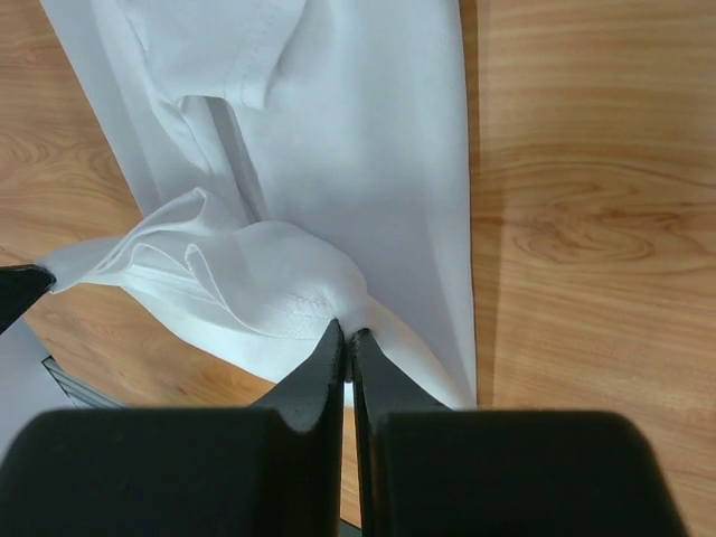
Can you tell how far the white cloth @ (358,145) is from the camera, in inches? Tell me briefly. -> It's 6.9 in away.
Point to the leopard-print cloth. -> The camera can't see the leopard-print cloth from here.
